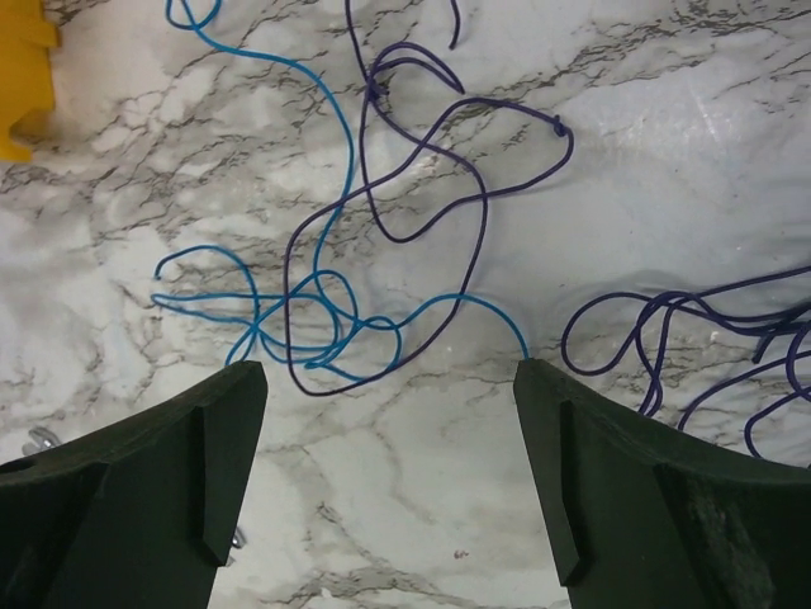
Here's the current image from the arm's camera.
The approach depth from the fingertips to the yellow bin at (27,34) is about 15.0cm.
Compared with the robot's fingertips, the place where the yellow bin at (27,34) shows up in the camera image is higher.
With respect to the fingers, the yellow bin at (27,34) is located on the left.
